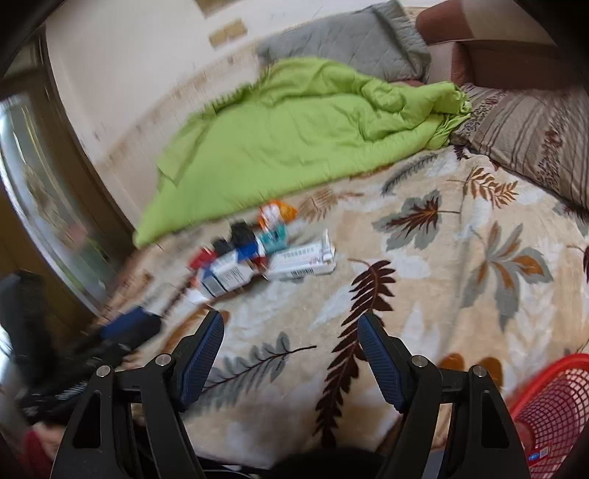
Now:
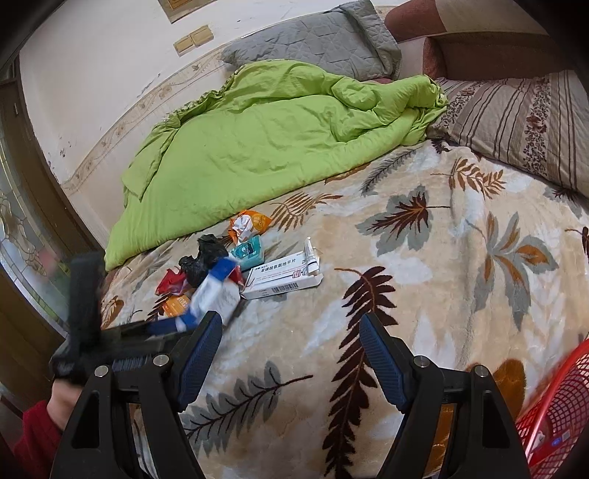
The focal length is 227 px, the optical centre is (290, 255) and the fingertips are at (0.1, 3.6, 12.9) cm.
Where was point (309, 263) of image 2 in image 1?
[324, 253]
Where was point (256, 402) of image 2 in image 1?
[266, 365]
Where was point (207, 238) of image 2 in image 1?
[238, 224]
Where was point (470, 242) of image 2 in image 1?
[469, 247]
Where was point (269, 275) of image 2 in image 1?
[289, 260]
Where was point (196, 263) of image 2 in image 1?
[226, 244]
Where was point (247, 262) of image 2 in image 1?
[272, 247]
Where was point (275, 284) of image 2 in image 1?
[294, 268]
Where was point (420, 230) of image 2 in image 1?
[428, 232]
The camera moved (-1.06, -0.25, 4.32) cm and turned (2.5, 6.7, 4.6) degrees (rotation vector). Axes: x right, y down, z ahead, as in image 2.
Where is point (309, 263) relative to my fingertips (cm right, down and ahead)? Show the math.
Match in image 1: (324, 253)
Lens distortion: too large to triangulate
Depth ≈ 26.4 cm
Right of the camera = (x - centre x) * depth / focal length = (309 - 290) * 26.4 / 227 = 2.2 cm
Down from the camera = (y - centre y) * depth / focal length = (263 - 255) * 26.4 / 227 = 0.9 cm
From the fingertips = (right, down, depth) - fingertips = (2.2, 0.9, 26.4) - (0.1, 3.6, 12.9) = (2.1, -2.7, 13.5) cm
Is that point where the fingertips would close? no
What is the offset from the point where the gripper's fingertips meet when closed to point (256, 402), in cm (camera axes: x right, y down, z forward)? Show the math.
Match in image 1: (266, 365)
Lens distortion: too large to triangulate
Depth ≈ 18.2 cm
Right of the camera ≈ -3.3 cm
Down from the camera ≈ 14.1 cm
From the fingertips = (right, down, depth) - fingertips = (-3.3, 14.1, 18.2) - (0.1, 3.6, 12.9) = (-3.4, 10.5, 5.3) cm
Is that point where the fingertips would close? no
